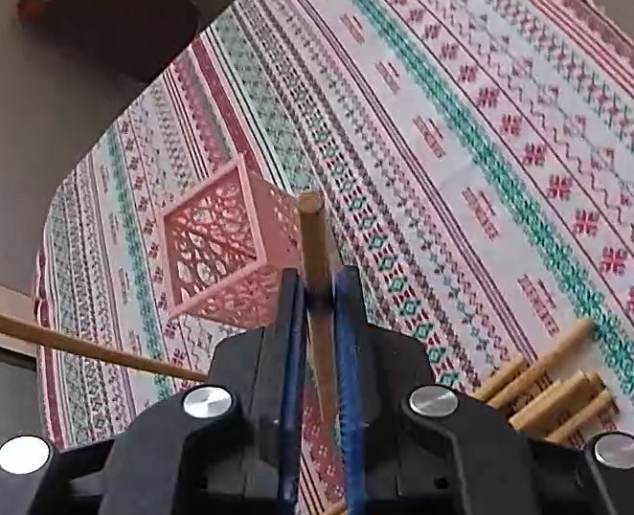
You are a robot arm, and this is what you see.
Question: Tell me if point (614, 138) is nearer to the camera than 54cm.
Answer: yes

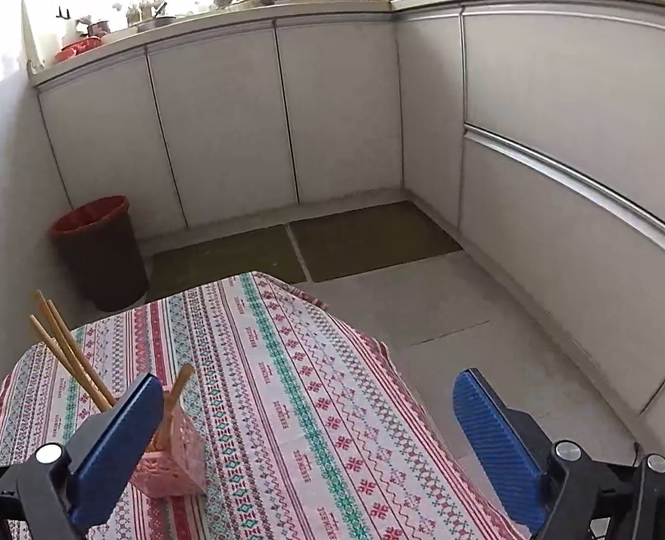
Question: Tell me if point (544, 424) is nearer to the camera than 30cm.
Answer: no

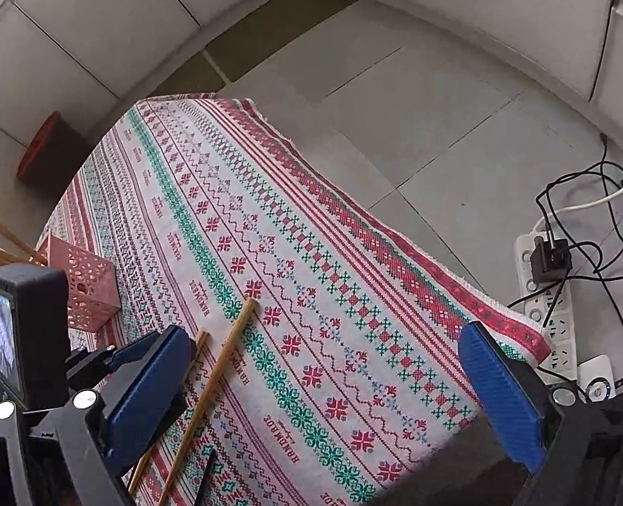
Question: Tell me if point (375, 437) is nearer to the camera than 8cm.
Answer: no

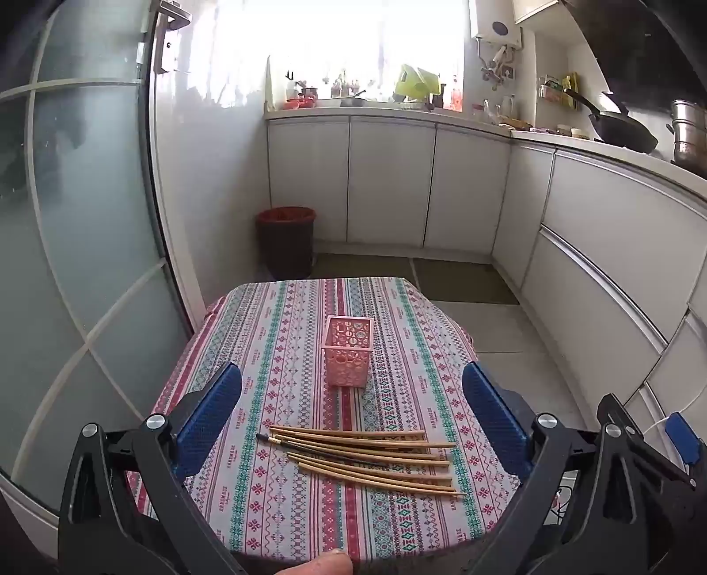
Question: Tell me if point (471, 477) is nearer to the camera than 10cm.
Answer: no

